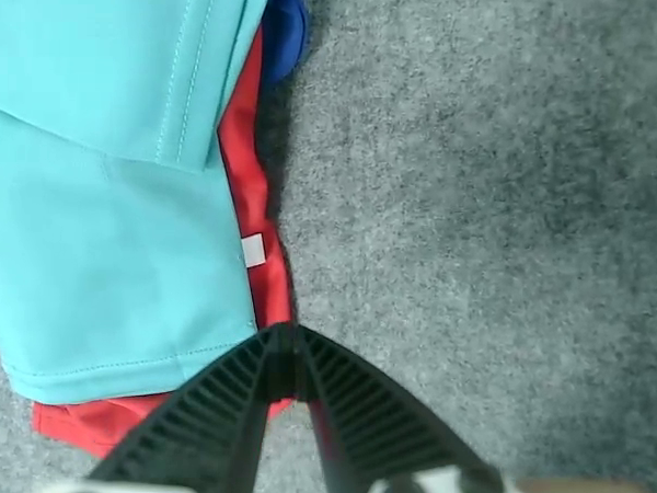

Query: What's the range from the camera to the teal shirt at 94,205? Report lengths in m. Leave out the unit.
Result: 0.185
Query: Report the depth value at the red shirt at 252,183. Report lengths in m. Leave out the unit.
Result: 0.205
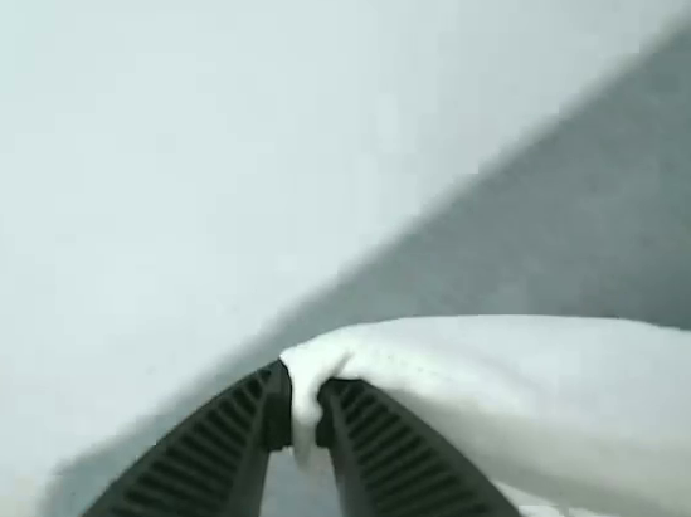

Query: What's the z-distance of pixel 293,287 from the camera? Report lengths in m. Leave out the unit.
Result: 0.568
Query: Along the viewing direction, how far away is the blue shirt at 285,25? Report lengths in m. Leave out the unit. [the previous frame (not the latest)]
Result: 0.195
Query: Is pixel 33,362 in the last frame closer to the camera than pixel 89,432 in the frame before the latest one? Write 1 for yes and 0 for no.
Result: 0
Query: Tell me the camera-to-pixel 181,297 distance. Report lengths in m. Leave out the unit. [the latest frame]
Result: 0.538
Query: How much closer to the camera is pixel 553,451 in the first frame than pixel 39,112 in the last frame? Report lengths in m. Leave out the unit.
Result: 0.213
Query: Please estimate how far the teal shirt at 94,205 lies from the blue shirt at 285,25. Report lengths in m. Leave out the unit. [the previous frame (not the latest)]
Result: 0.101
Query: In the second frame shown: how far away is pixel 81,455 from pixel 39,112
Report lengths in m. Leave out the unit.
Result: 0.389
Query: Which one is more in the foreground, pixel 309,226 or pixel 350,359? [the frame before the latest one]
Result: pixel 350,359
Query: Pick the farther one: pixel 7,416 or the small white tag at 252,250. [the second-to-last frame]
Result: pixel 7,416
